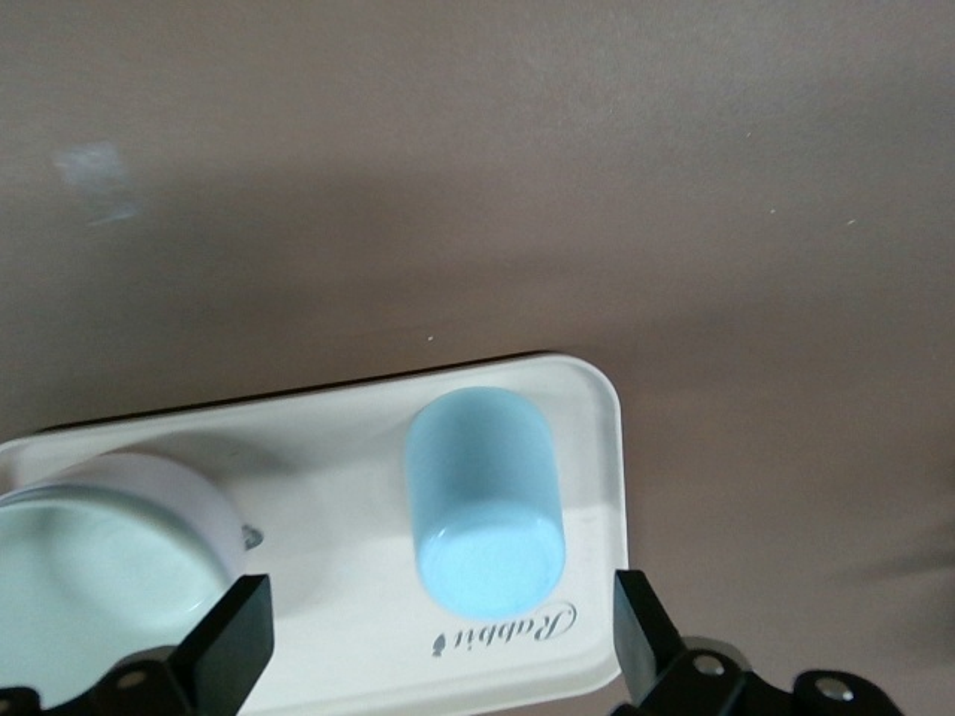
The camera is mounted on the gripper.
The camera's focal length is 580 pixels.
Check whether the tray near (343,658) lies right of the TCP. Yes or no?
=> No.
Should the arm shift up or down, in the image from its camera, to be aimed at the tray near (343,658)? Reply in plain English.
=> Down, in the camera frame.
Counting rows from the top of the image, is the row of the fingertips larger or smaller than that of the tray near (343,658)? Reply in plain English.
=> The row number is smaller for the fingertips.
